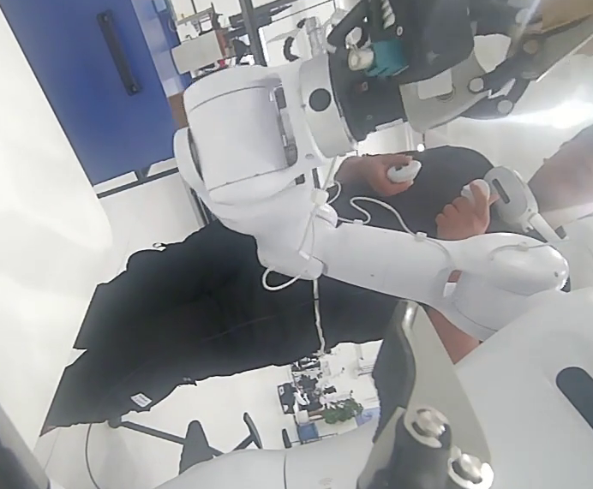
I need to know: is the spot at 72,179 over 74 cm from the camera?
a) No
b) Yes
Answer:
a) No
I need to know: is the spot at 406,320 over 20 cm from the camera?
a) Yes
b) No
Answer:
b) No
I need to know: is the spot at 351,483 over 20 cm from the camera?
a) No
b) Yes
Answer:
b) Yes
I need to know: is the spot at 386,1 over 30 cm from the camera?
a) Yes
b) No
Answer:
b) No
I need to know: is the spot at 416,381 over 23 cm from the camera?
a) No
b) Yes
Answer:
a) No
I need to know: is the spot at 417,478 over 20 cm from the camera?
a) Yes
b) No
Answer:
b) No
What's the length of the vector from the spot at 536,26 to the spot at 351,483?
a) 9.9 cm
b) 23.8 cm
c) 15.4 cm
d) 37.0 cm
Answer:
d) 37.0 cm
